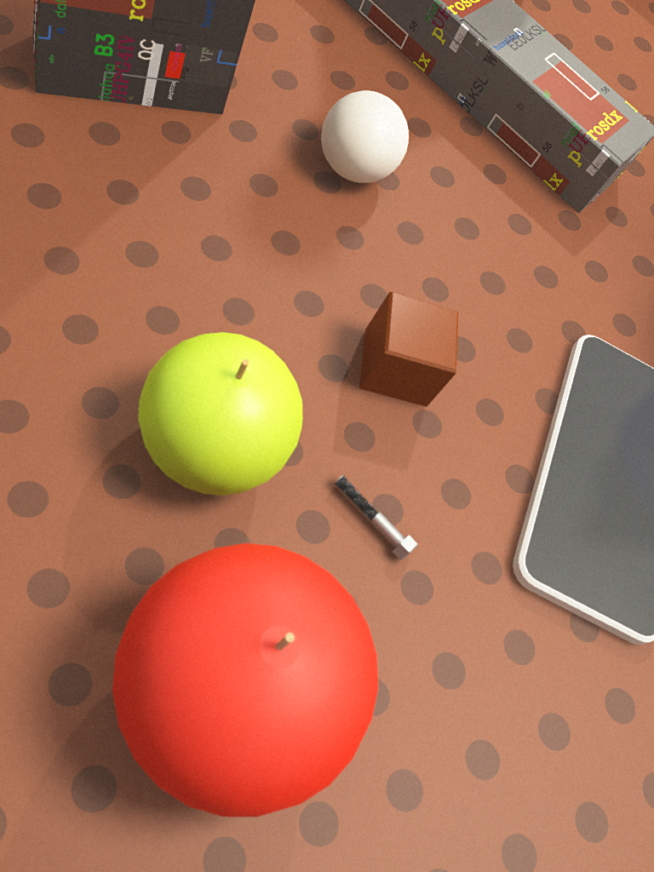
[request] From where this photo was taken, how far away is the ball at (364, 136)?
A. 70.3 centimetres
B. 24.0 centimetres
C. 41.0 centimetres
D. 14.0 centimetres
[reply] C.
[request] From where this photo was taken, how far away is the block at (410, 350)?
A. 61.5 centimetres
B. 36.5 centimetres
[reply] B.
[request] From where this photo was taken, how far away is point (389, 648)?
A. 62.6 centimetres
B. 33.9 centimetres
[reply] B.
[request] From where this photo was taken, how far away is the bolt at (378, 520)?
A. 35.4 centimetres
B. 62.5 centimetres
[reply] A.
